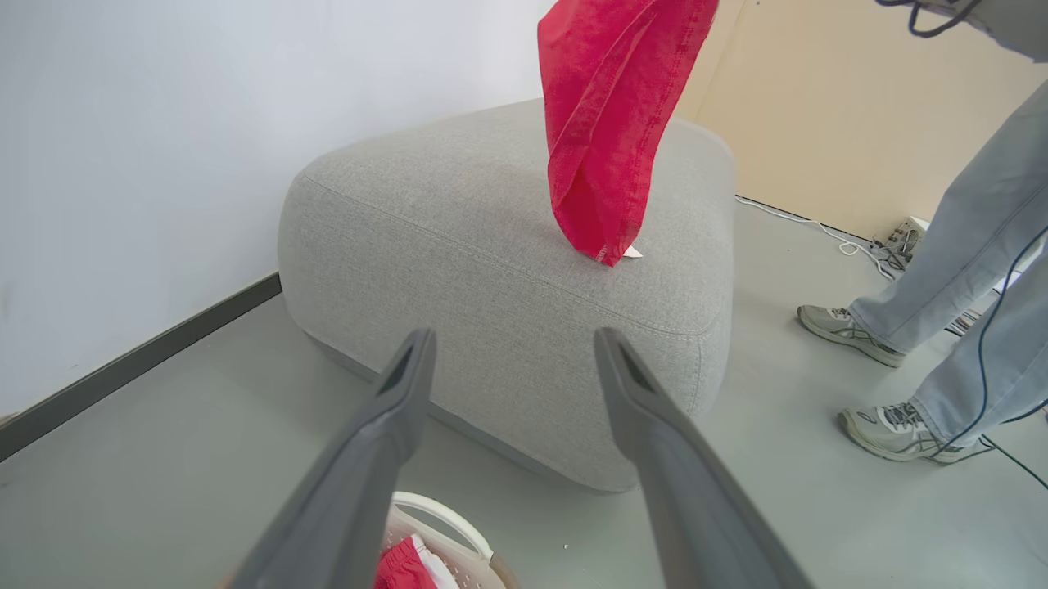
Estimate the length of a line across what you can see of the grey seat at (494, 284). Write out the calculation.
True span ≈ 53.3 cm
Opposite edges: (279, 255), (729, 317)
Apparent span = √((729 − 279)² + (317 − 255)²) = 454 px
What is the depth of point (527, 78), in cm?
133.2
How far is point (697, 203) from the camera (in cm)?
56.2
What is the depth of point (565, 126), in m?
0.30
